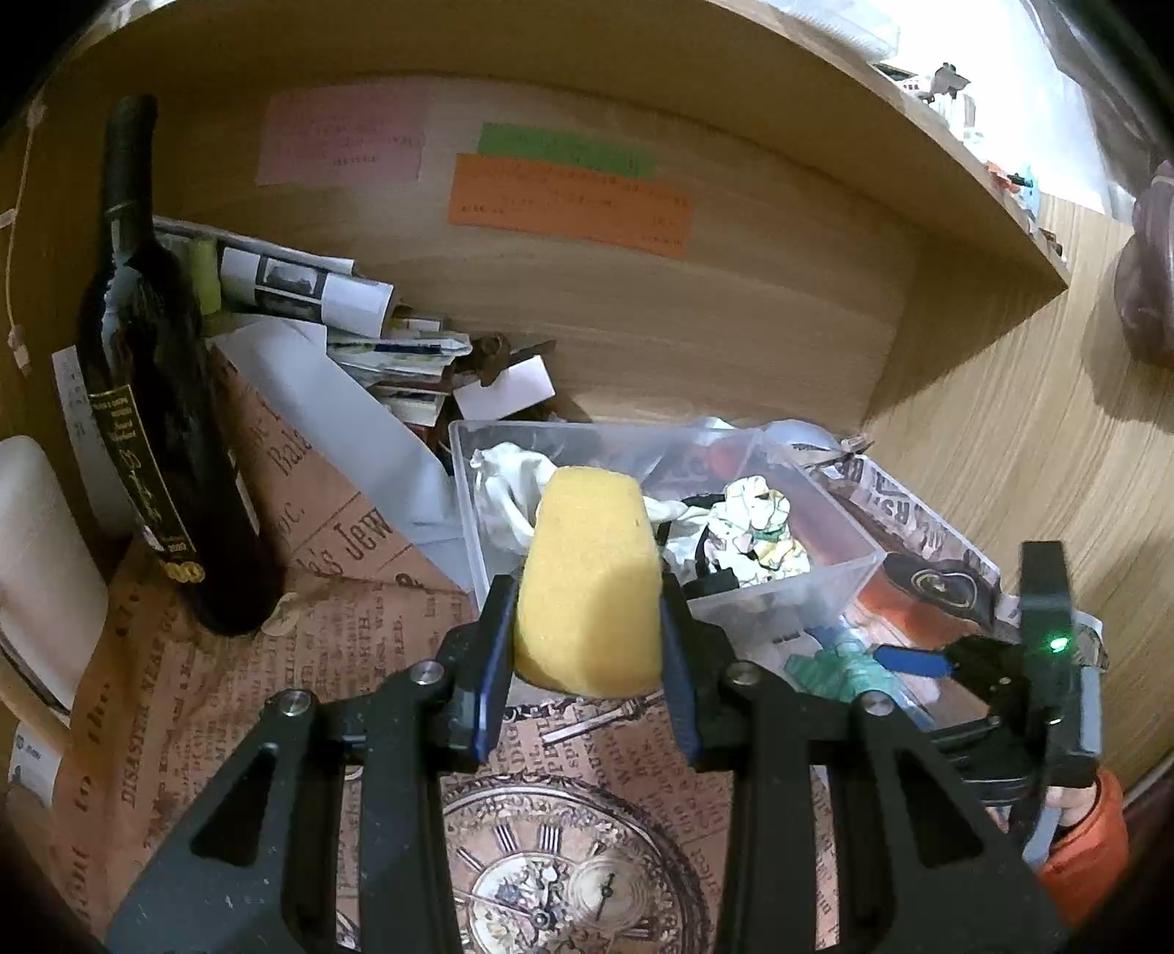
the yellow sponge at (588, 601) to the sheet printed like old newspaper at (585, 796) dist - 0.139 m
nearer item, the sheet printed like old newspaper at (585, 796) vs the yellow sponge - the yellow sponge
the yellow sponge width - 0.033 m
